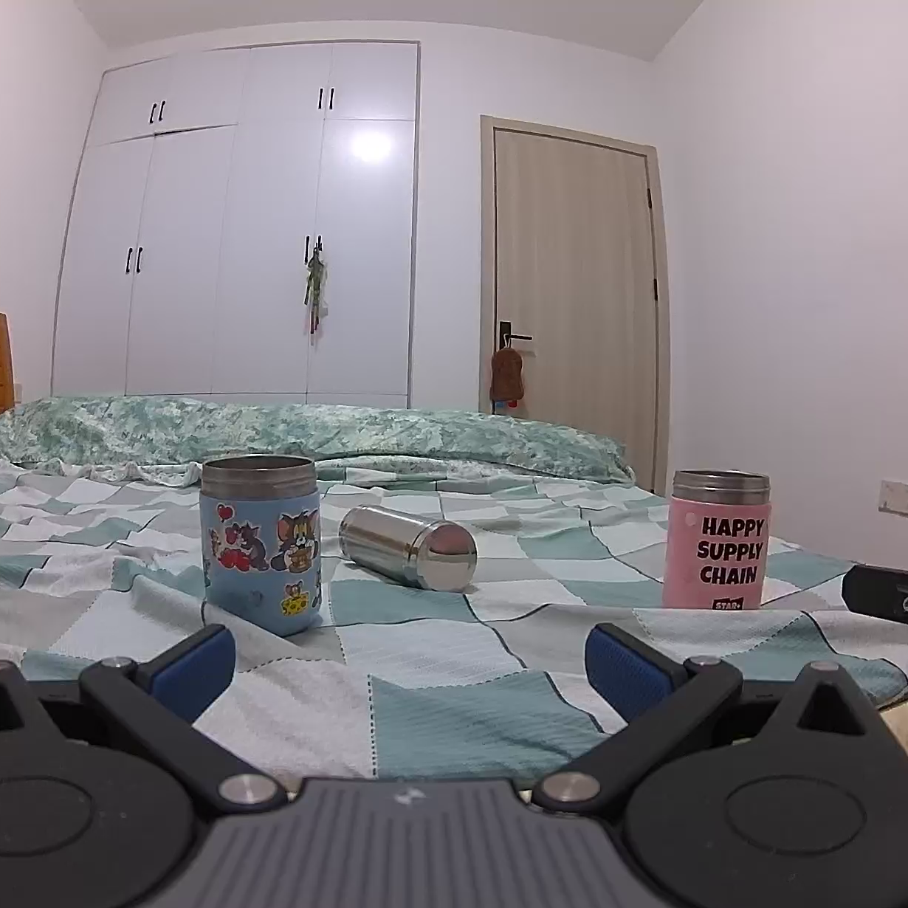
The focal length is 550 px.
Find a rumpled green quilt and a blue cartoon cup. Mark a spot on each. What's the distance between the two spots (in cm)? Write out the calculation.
Rumpled green quilt: pixel (282, 428), depth ~ 122.1 cm
Blue cartoon cup: pixel (260, 545), depth ~ 33.3 cm
Offset in the image plane ~ 26.9 cm
Depth offset = 122.1 - 33.3 = 88.8 cm
Straight-line distance = sqrt(offset in the image plane**2 + depth offset**2) = sqrt(26.9**2 + 88.8**2) = 92.8 cm
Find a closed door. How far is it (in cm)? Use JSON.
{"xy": [576, 294], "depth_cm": 237.5}
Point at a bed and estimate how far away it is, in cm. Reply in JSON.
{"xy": [44, 590], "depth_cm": 36.6}
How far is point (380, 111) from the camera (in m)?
2.201
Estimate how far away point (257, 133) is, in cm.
217.0
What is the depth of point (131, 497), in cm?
89.0
